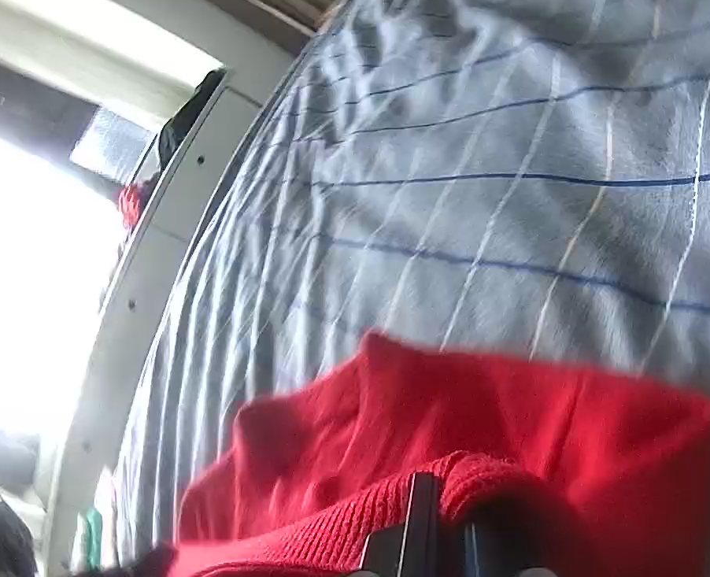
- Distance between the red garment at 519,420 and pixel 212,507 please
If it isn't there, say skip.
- I get 24.1 cm.
